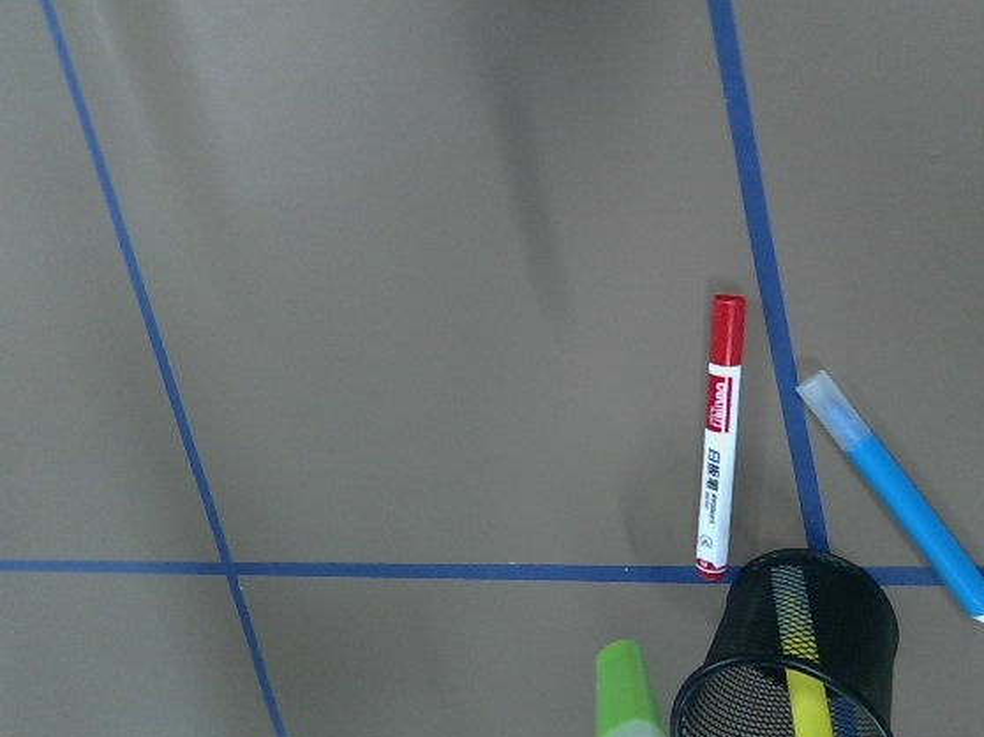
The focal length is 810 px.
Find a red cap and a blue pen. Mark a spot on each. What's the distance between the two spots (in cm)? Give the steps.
Red cap: pixel (727, 348), depth: about 37.4 cm
Blue pen: pixel (958, 572), depth: about 36.1 cm
Difference in the image plane: about 14.1 cm
Depth difference = 37.4 - 36.1 = 1.3 cm
Distance = sqrt(difference in the image plane^2 + depth difference^2) = sqrt(14.1^2 + 1.3^2) = 14.2 cm
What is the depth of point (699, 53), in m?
0.36
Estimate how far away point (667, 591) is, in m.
0.44
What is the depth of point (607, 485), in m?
0.43
